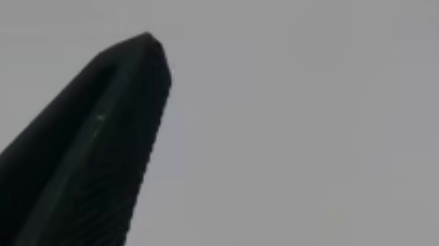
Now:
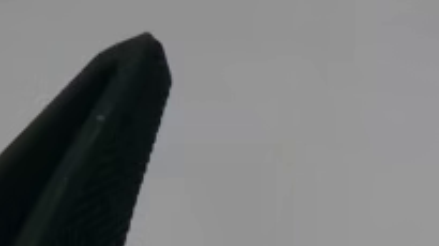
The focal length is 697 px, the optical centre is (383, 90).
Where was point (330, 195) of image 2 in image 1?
[332, 196]
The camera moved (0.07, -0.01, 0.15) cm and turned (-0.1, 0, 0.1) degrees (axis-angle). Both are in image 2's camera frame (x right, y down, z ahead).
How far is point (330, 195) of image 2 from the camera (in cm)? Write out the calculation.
In image 1: (332, 196)
Lens distortion: small
With the camera's turn undone = (332, 196) rotated by (0.1, 0, -0.1) degrees = (332, 195)
Shift in x = 332 − 330 = 2 px, too small to triangulate
Depth ≈ 27.4 cm
